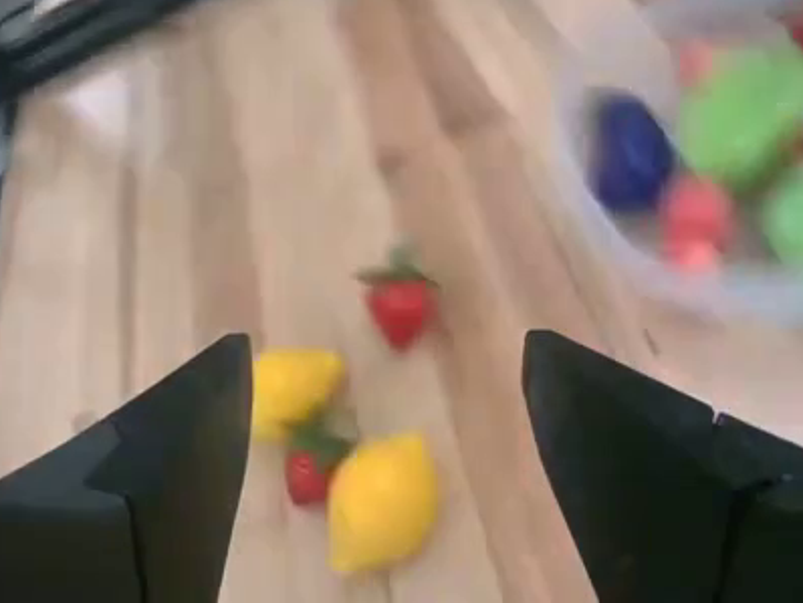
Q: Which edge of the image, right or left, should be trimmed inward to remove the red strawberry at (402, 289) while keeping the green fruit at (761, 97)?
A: left
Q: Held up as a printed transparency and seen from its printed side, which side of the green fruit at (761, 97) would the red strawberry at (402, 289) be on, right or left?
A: left
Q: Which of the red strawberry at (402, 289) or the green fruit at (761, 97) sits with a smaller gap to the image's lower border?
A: the red strawberry
